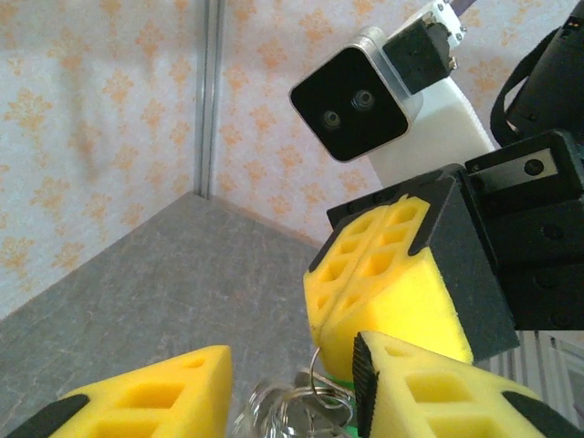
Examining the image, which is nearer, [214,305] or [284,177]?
[214,305]

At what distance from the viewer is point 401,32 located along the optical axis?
13.0 centimetres

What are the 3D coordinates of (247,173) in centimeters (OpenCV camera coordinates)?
(-9.0, -10.4, 81.5)

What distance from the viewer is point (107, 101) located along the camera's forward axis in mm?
544

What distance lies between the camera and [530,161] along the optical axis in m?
0.126

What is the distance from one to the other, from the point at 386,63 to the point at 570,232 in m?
0.087

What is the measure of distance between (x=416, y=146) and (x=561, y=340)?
2.452 feet

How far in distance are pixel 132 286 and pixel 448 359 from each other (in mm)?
618

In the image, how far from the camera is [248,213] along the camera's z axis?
0.874 metres

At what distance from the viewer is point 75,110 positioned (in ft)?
1.647

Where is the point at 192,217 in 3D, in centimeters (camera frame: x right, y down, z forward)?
(-20.8, -0.5, 78.0)

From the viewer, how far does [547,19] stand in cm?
47.1

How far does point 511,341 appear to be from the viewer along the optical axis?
0.113 metres

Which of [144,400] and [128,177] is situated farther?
[128,177]

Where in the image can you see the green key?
[349, 430]

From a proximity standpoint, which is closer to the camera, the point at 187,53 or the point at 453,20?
the point at 453,20

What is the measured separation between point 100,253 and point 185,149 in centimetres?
27.5

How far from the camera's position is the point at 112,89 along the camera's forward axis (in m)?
0.544
